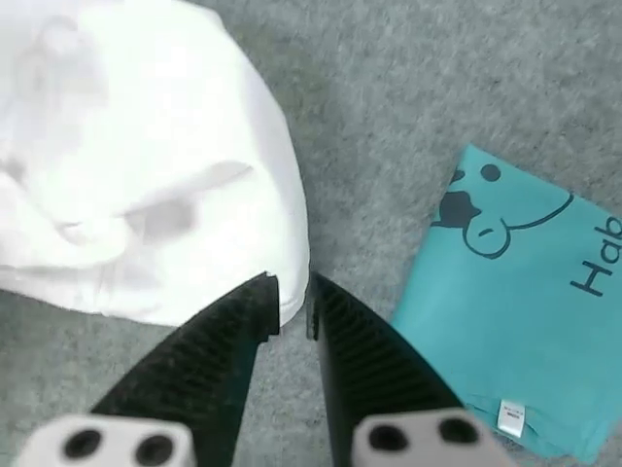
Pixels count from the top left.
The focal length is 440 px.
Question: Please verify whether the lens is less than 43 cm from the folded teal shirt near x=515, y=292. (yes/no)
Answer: Yes

